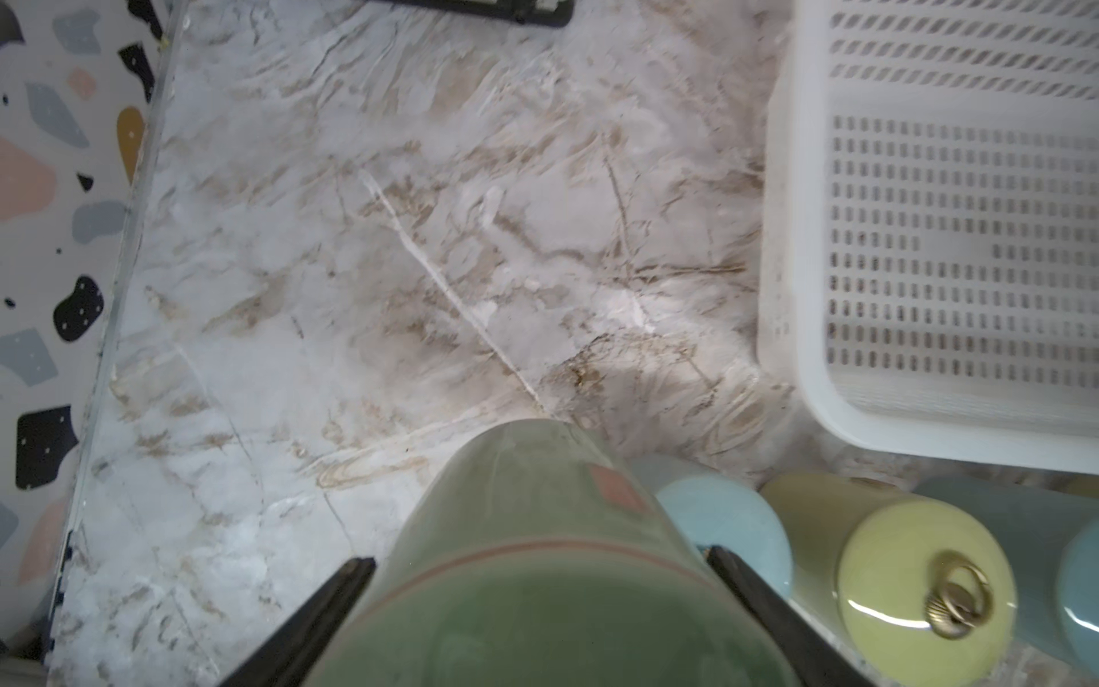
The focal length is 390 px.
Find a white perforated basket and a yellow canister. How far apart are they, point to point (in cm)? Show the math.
White perforated basket: pixel (929, 284), depth ~ 27.0 cm
Yellow canister: pixel (902, 573), depth ~ 16.7 cm
Difference in the image plane ~ 17.8 cm
Depth difference = 27.0 - 16.7 = 10.3 cm
Straight-line distance = sqrt(difference in the image plane**2 + depth difference**2) = sqrt(17.8**2 + 10.3**2) = 20.6 cm
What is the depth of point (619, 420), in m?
0.265
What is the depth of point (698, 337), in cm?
26.9
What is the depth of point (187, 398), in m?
0.265
